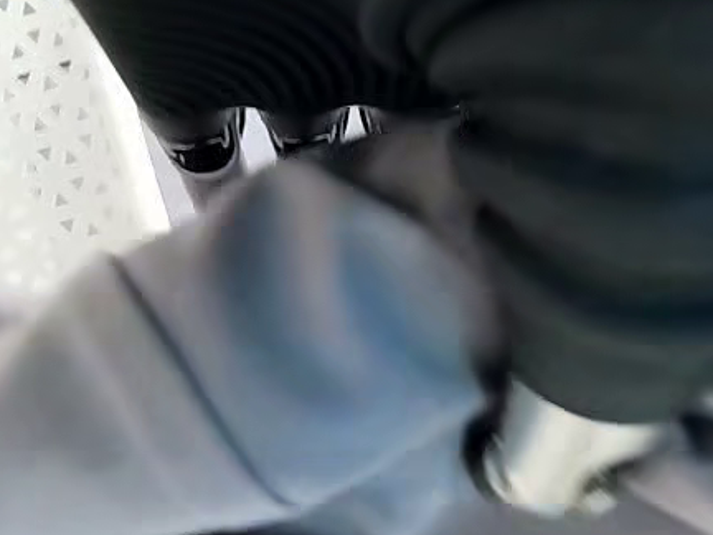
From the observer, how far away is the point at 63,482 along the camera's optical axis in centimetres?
8.3

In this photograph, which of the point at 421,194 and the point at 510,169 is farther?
the point at 421,194

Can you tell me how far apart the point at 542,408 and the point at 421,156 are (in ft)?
0.143

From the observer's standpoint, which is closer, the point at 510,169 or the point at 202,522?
the point at 510,169

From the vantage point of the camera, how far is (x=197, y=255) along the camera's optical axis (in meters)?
0.082

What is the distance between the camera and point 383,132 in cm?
8.7

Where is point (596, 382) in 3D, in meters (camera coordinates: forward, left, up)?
(0.070, -0.033, -0.016)

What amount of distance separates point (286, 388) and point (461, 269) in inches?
1.31

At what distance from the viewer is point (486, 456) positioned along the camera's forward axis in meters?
0.095

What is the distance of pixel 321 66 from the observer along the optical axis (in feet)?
0.263

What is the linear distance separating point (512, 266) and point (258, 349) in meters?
0.040

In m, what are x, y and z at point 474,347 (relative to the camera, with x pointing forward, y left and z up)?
(0.084, -0.020, -0.013)

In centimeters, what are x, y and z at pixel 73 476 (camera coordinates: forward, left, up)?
(8.3, 4.8, -3.5)

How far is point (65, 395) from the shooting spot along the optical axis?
3.29 inches

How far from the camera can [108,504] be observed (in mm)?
83

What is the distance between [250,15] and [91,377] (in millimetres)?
59

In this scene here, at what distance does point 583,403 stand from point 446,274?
0.093 ft

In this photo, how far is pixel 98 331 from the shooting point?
3.29 inches

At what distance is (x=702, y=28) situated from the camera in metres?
0.044

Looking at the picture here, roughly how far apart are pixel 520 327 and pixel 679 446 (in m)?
0.035

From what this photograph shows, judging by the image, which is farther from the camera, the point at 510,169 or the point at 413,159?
the point at 413,159
